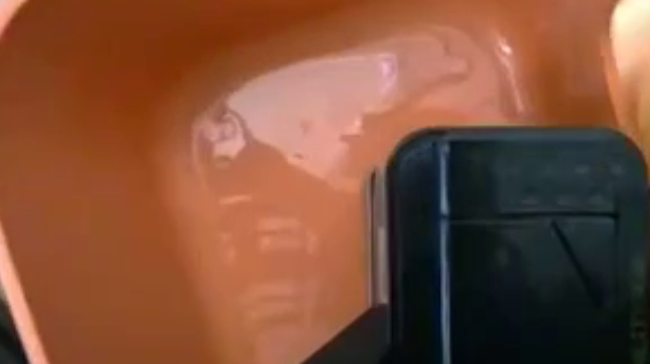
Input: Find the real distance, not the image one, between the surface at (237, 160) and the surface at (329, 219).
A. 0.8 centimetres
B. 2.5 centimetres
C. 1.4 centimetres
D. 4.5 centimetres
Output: B
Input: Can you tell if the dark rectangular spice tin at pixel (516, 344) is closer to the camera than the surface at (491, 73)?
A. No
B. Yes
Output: B
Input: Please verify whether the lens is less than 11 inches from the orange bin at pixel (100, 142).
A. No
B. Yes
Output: B
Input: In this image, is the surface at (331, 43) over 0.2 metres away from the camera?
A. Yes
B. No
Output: B
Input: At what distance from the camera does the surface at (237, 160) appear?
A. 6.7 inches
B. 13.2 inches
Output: A
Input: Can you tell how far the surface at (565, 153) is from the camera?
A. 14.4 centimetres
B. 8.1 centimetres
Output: B
